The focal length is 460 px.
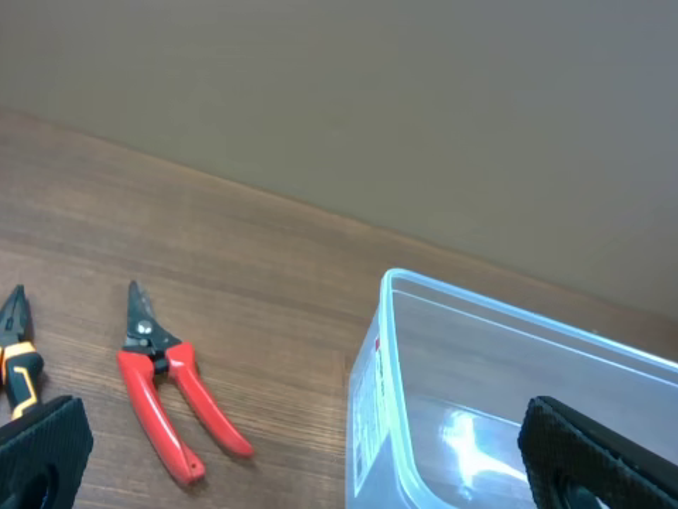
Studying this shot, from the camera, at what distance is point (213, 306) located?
15.12 inches

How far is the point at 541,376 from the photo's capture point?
36.4 cm

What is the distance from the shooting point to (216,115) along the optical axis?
574 mm

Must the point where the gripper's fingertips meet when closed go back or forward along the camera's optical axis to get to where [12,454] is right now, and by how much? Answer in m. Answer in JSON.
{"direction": "back", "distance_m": 0.026}

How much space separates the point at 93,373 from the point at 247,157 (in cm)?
38.1

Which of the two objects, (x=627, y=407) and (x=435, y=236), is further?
(x=435, y=236)

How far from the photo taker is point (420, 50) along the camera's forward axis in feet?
1.78

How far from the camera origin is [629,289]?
0.72 meters

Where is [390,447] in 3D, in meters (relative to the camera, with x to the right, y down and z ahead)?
(0.024, 0.089, 0.213)

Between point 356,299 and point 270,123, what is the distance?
26.1cm

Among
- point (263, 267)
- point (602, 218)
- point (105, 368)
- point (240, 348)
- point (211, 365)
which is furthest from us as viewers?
point (602, 218)

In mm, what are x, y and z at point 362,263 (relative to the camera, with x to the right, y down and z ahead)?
(27, 11, 546)

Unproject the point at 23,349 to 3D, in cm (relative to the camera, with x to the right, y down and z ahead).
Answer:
(-18.5, 5.6, 25.6)

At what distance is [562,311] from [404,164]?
0.29 metres

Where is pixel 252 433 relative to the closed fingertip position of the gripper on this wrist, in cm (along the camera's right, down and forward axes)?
(-4.9, 8.1, 19.7)

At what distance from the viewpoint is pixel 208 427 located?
0.27 metres

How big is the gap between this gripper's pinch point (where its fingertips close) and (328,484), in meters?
0.22

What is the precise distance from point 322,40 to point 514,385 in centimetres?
42.0

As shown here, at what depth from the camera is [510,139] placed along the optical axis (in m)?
0.60

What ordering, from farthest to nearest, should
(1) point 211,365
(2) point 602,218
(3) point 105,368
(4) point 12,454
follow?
(2) point 602,218
(1) point 211,365
(3) point 105,368
(4) point 12,454

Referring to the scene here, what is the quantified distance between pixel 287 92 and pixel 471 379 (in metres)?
0.39

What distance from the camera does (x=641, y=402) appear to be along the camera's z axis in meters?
0.37

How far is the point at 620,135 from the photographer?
0.60m

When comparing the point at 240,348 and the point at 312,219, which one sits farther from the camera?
the point at 312,219

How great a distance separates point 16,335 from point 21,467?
0.801ft

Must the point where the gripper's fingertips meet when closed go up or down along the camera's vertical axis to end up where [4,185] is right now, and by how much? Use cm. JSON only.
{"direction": "up", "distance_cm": 10.1}

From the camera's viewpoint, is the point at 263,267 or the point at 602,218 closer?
the point at 263,267
